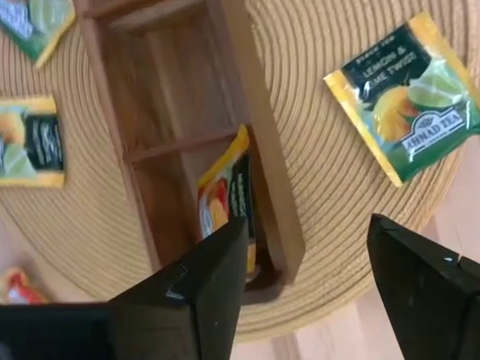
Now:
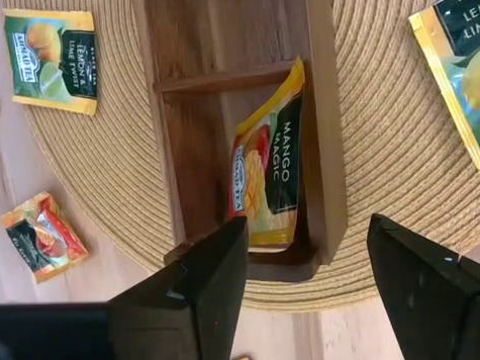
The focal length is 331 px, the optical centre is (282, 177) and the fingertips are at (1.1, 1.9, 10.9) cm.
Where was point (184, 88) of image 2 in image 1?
[150, 156]
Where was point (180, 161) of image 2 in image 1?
[154, 217]
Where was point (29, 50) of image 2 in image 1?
out of view
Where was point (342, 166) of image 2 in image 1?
[292, 200]
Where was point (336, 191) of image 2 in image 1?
[289, 222]
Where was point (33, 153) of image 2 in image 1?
out of view
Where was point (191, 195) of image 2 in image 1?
[165, 244]
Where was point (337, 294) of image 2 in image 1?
[306, 313]
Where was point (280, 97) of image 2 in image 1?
[232, 153]
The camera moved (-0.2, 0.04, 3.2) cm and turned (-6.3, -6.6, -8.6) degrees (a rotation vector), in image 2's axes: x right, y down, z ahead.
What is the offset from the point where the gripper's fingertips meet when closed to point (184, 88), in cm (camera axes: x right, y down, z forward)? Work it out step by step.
Same point in image 1: (150, 156)
Lens distortion: small
Corrected for the turn = (150, 156) rotated by (6.3, 6.6, 8.6) degrees = (198, 104)
Shift in y = 104 - 88 = 16 px
Pixels from centre = 104 - 177 = -73 px
Depth = (focal length * move down - pixels from centre * move ahead) / shift = (331 * 0.04 - (-73) * 3.2) / 16 = (13.24 - (-233.6)) / 16 = 246.84 / 16 = 15.4 cm
Right of the camera = (x - centre x) * depth / focal length = (184 - 282) * 15.4 / 331 = -4.6 cm
Down from the camera = (y - centre y) * depth / focal length = (88 - 177) * 15.4 / 331 = -4.1 cm
From the fingertips = (right, down, depth) - fingertips = (-4.6, -4.1, 15.4) - (1.1, 1.9, 10.9) = (-5.7, -6.0, 4.5) cm
Between the fingers? no
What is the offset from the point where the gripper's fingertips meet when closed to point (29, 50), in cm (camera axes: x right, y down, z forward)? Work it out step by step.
Same point in image 1: out of view, so can't triangulate
Depth ≈ 22.6 cm
Right of the camera ≈ -17.6 cm
Down from the camera ≈ -8.8 cm
From the fingertips = (right, down, depth) - fingertips = (-17.6, -8.8, 22.6) - (1.1, 1.9, 10.9) = (-18.7, -10.7, 11.7) cm
Between the fingers? no
